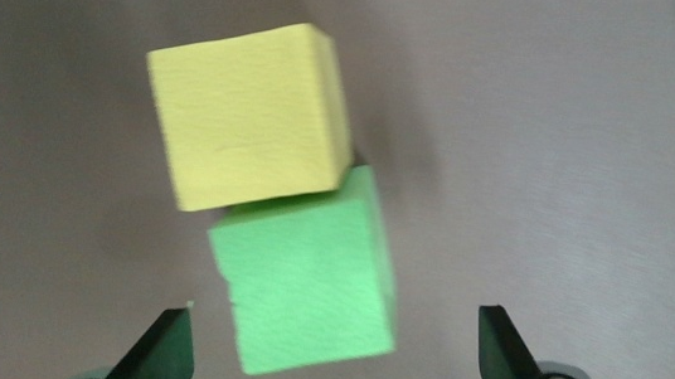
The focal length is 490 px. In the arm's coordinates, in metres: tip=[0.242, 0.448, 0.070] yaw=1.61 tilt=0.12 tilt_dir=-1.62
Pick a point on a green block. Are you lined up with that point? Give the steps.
Green block: pixel (305, 287)
Where the gripper would land: (342, 294)
Offset right in the picture ≈ -0.014 m
Offset up in the picture ≈ 0.003 m
Picture right, in the arm's axes = (cos(yaw), sin(yaw)) = (cos(1.61), sin(1.61)) = (-0.039, 0.999)
Picture up, in the arm's axes = (-sin(yaw), cos(yaw)) = (-0.999, -0.039)
Move = offset right × picture right + offset up × picture up = -0.014 × (-0.039, 0.999) + 0.003 × (-0.999, -0.039) = (-0.002, -0.014) m
Target = tip + move = (0.242, 0.448) + (-0.002, -0.014) = (0.240, 0.434) m
Length of the move = √((-0.002)² + (-0.014)²) = 0.014 m
Lined up (within 0.02 m)? 0.014 < 0.02, so yes
